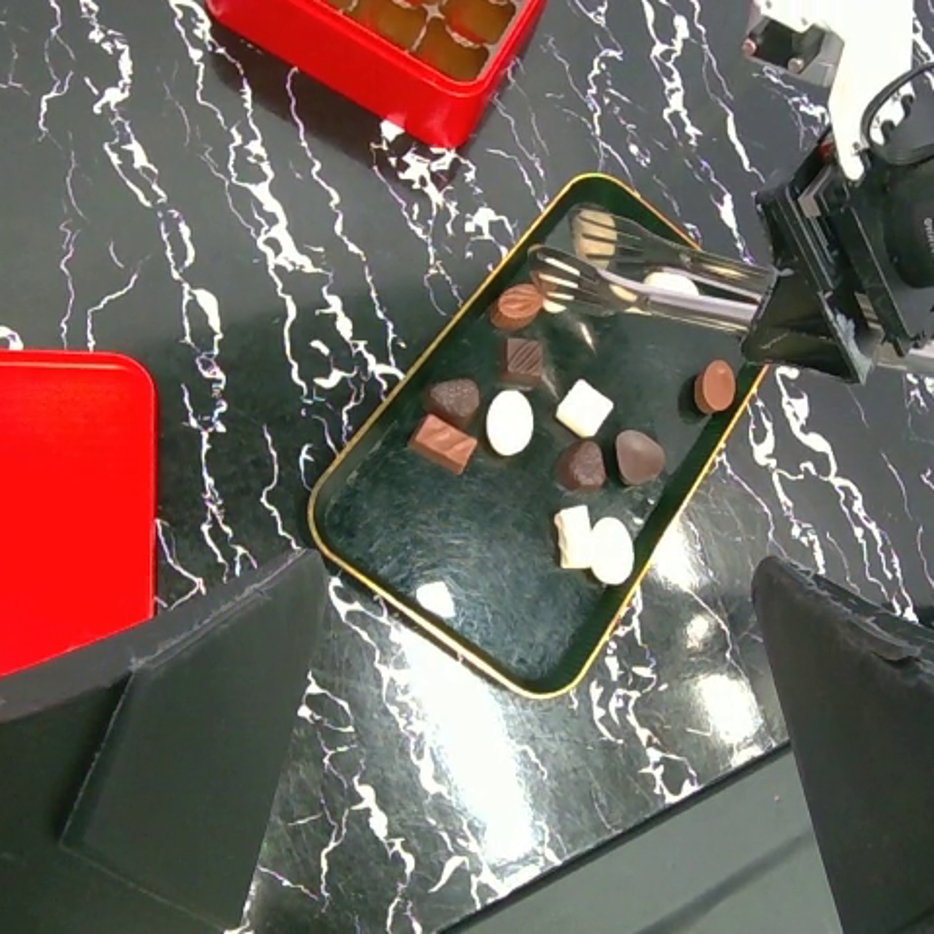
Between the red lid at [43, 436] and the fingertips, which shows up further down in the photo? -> The fingertips
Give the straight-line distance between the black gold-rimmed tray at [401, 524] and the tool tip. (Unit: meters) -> 0.296 meters
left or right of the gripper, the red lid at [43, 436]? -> Left
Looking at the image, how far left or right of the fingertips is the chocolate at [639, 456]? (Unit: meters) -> 0.056 meters to the right
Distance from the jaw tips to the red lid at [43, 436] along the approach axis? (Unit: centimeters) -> 18.1 centimeters
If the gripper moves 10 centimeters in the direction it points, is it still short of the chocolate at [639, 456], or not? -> Yes
